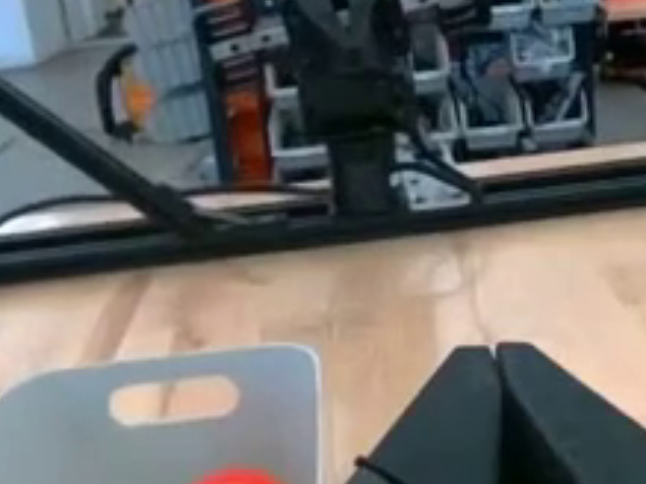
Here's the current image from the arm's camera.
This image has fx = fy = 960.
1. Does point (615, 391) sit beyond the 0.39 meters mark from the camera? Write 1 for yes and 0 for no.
1
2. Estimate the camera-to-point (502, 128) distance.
about 2.35 meters
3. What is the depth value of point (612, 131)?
about 3.20 meters
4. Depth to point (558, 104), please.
about 2.35 meters
